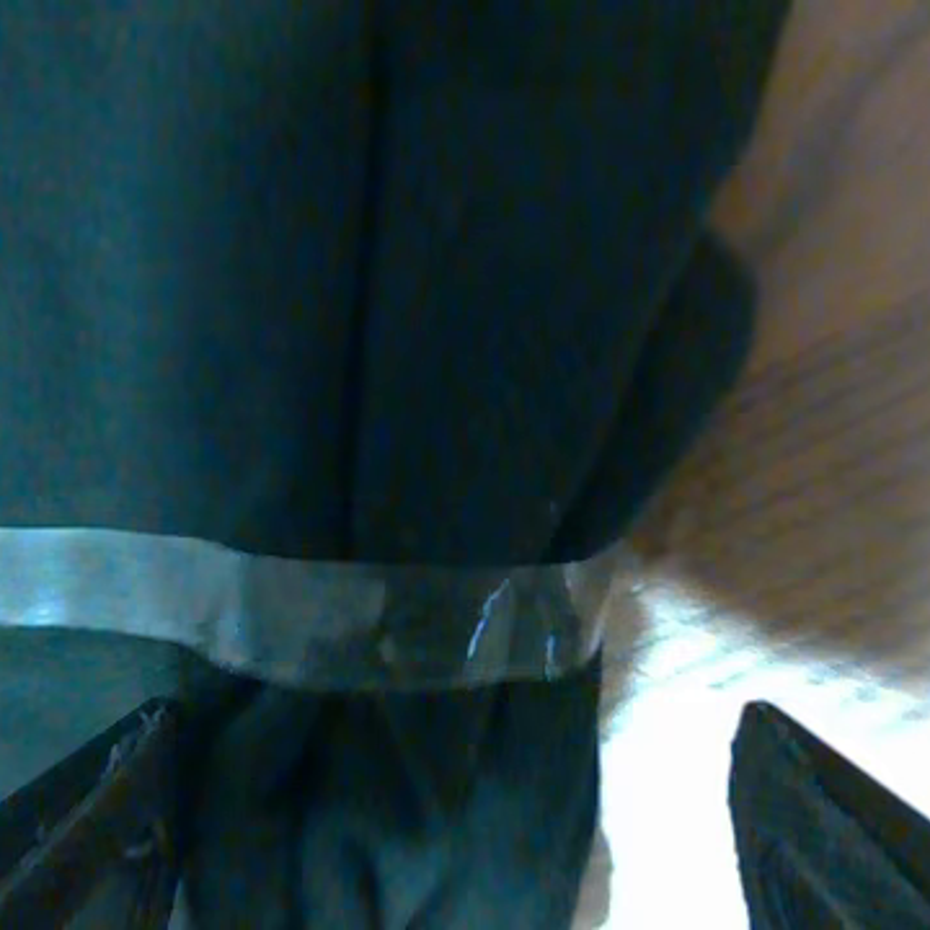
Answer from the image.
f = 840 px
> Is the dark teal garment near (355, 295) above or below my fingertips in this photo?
In the photo, the dark teal garment near (355, 295) is above the fingertips.
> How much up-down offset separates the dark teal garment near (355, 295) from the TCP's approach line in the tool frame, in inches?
Jog 1.9 in up.
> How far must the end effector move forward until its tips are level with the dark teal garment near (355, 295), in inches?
1.1 in or so.
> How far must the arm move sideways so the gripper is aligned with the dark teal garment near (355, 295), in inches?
About 0.5 in to the left.
